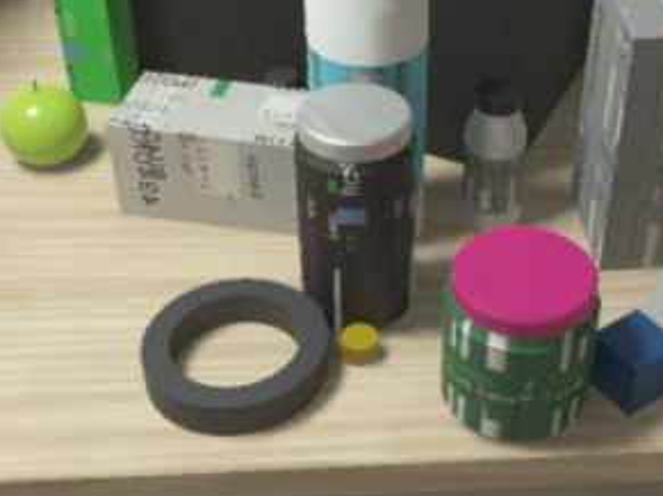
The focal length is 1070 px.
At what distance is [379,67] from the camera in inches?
25.55

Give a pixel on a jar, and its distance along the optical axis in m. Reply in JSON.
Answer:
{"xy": [356, 203], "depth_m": 0.614}

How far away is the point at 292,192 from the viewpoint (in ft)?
2.423

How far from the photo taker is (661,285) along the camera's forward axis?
68.6cm

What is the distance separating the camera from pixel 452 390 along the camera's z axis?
2.011 feet

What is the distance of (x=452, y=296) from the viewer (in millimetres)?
591
